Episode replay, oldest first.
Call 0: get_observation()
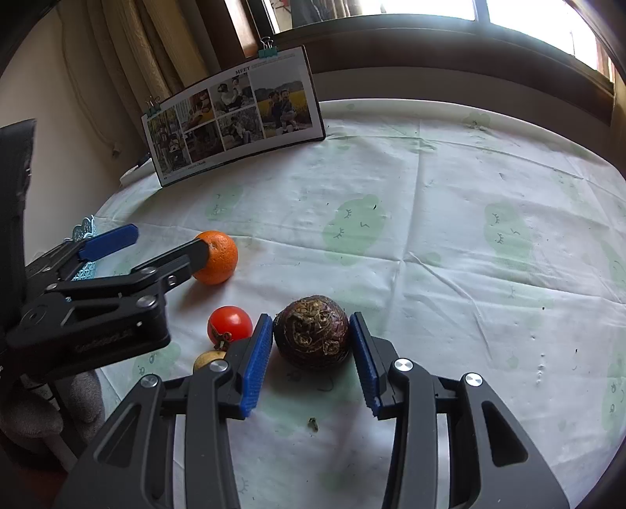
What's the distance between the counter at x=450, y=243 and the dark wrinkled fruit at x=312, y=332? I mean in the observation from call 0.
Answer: Around 4.4 inches
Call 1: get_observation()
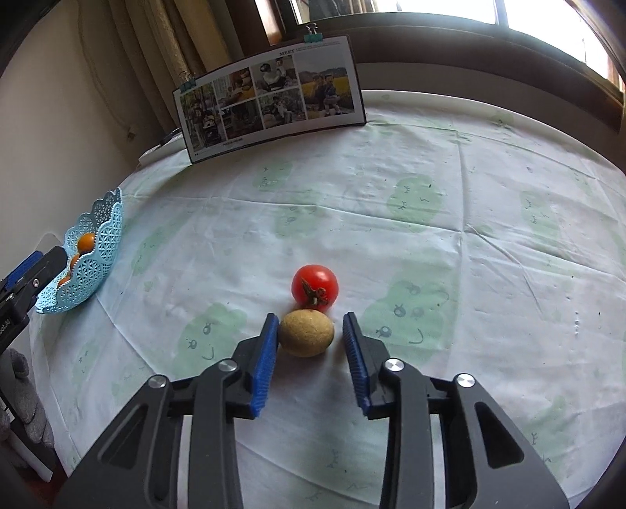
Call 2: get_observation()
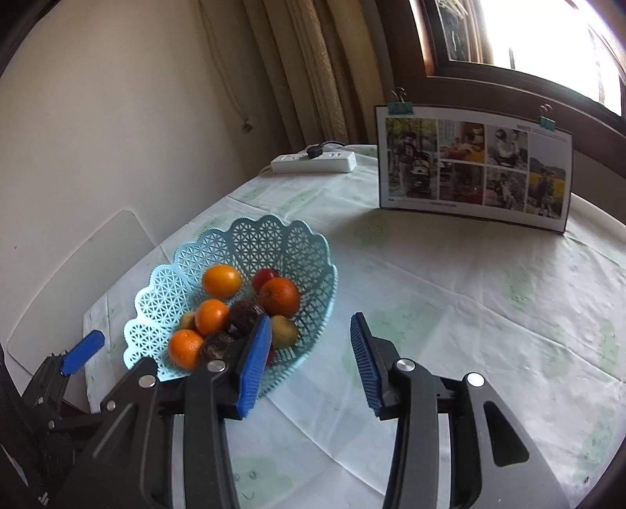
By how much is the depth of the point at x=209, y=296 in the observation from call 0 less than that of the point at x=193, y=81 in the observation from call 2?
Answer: 14.3 inches
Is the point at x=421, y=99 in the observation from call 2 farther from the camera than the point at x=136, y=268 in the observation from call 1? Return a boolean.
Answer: True
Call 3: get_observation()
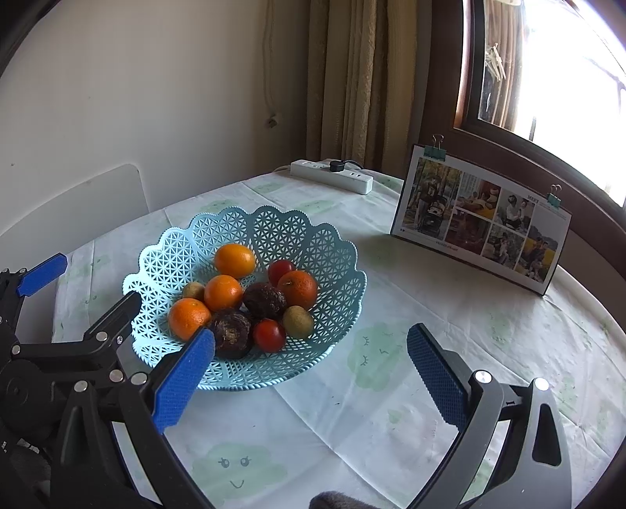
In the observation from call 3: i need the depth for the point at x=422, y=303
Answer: Around 9.6 inches
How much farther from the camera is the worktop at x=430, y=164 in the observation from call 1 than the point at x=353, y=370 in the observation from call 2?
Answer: 1.3 inches
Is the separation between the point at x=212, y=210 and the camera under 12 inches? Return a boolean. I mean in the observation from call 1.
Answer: True
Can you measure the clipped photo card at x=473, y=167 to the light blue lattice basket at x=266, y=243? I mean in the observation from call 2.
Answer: Around 10.8 inches
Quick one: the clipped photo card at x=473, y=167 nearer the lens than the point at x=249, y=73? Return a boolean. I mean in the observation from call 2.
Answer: True
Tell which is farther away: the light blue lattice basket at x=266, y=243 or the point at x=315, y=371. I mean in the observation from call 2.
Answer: The light blue lattice basket at x=266, y=243
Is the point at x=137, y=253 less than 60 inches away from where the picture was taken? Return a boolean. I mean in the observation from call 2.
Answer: True
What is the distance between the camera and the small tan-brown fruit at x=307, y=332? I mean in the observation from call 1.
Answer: Around 4.3 inches
